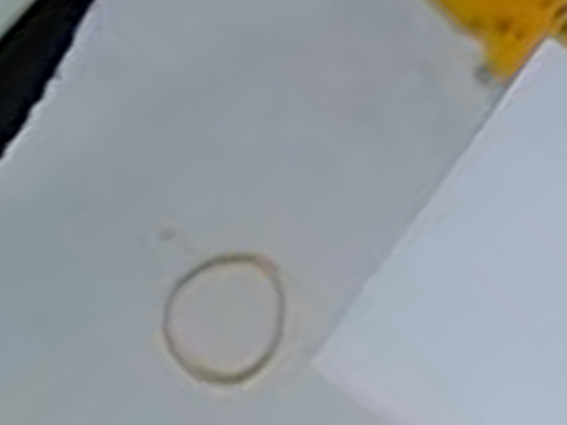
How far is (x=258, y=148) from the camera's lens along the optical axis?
544 mm

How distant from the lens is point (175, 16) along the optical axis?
55.2cm

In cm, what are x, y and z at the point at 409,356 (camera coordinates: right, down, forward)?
(3.8, 4.4, 52.4)

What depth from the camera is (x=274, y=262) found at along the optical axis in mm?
536

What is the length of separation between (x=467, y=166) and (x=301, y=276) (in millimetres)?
62

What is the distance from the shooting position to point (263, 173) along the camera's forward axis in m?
0.542

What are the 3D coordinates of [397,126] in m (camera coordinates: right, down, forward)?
(0.036, -0.027, 0.539)

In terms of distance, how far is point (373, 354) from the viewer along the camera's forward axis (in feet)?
1.726

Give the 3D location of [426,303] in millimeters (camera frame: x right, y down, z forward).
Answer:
(44, 28, 527)

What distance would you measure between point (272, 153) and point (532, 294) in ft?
0.305

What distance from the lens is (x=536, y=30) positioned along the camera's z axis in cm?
53.5

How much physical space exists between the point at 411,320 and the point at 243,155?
0.246ft

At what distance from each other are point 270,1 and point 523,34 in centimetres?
8.2

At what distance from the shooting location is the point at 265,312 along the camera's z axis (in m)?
0.533

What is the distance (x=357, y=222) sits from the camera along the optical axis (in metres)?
0.535

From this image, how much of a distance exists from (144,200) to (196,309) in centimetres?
3.8

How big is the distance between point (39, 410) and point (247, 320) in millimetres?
68

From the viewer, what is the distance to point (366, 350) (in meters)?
0.527
